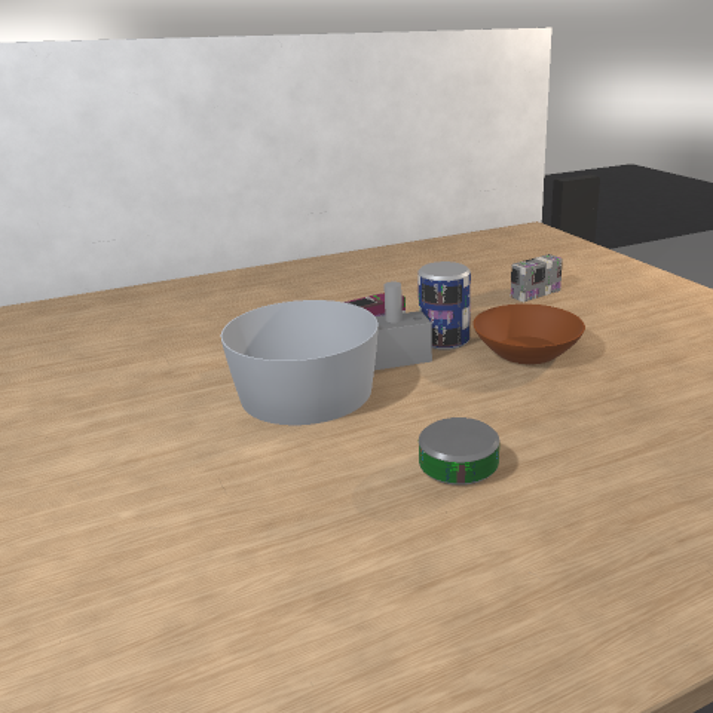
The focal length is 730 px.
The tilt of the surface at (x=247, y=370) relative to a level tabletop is 83 degrees.
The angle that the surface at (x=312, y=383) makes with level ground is 82 degrees.
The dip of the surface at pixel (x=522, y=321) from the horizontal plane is 49 degrees.
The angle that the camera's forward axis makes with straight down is 65 degrees.
